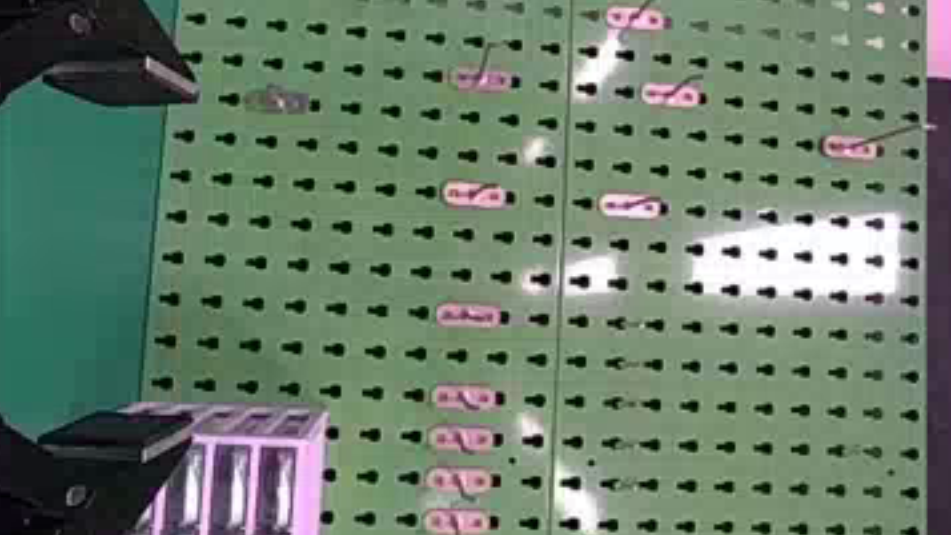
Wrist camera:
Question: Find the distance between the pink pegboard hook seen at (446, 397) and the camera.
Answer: 69.4 cm

